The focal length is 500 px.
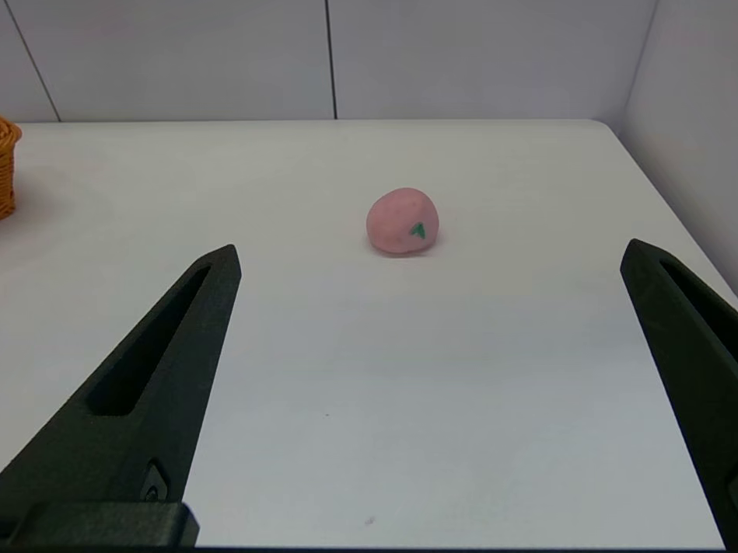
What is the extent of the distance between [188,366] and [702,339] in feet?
0.31

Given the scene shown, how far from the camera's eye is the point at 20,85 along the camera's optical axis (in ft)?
2.20

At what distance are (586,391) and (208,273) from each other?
27.0 cm

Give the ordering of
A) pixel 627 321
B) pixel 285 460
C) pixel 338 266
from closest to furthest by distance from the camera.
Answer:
1. pixel 285 460
2. pixel 627 321
3. pixel 338 266

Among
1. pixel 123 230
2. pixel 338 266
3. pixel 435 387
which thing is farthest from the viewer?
pixel 123 230

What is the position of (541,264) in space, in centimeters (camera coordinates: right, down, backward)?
(14.3, -1.0, -41.0)

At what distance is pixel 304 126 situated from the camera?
66.0 centimetres

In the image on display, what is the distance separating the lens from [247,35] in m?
0.61

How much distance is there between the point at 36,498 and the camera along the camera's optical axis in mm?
65

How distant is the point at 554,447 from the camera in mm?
278

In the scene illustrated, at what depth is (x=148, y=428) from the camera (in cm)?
7.7

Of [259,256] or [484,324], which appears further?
[259,256]

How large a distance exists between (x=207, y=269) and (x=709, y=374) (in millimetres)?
102

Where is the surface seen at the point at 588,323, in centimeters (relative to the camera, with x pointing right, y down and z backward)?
(15.7, 3.4, -35.4)

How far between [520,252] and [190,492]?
0.997ft

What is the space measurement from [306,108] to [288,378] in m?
0.44

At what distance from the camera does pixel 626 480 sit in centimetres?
26.1

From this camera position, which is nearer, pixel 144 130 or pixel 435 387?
pixel 435 387

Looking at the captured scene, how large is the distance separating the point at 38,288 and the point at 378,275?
10.87 inches

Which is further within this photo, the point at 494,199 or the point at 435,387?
the point at 494,199

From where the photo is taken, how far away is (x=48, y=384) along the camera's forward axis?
0.33 m

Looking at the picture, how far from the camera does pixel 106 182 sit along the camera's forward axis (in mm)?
557

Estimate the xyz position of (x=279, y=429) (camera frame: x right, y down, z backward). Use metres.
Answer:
(-0.052, 0.091, -0.297)
